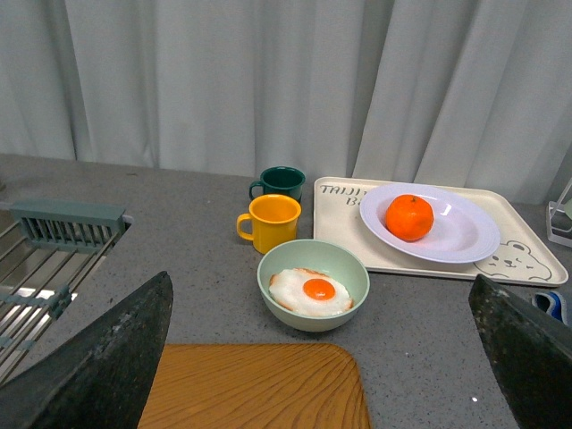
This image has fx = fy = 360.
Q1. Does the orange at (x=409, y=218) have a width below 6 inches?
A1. yes

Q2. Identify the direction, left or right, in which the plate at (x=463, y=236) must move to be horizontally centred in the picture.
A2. left

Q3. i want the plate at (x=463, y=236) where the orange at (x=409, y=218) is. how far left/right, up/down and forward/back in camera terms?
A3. 4.4 inches to the left / 1.2 inches up / 2.1 inches back

